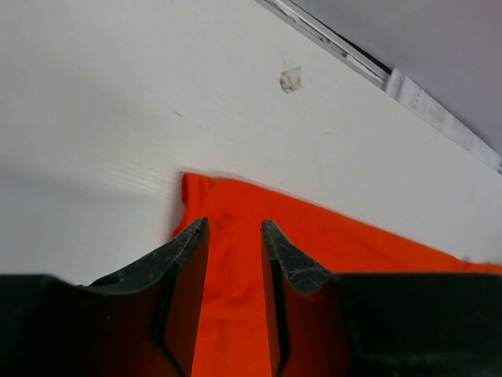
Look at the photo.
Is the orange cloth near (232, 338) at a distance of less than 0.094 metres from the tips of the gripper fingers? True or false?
false

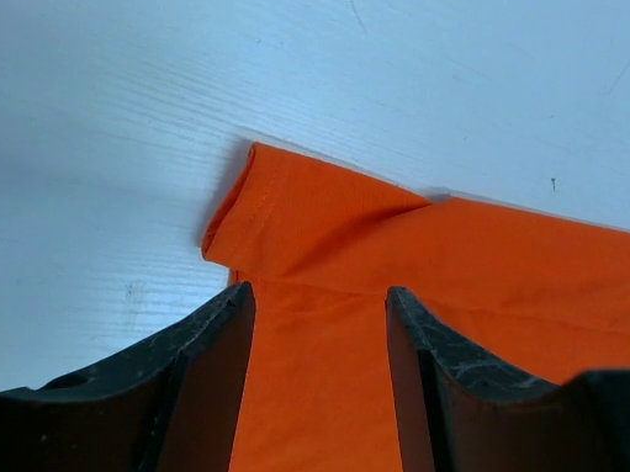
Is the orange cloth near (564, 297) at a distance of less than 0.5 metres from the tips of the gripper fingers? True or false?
true

